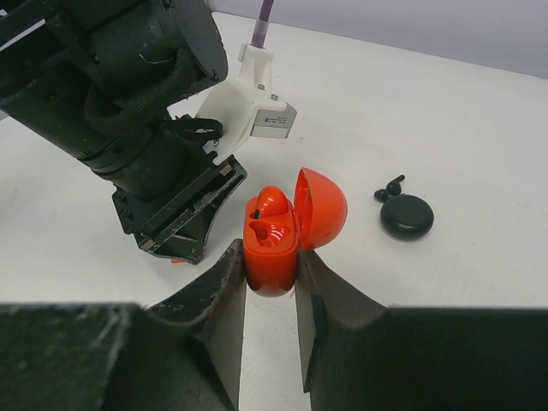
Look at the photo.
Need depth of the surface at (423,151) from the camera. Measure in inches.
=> approximately 16 in
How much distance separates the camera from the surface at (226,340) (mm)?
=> approximately 78 mm
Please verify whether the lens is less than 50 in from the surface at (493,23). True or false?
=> true
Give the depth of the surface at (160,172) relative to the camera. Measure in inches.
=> approximately 9 in
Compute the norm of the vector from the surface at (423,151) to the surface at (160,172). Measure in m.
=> approximately 0.31 m
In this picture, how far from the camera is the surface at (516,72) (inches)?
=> approximately 20 in
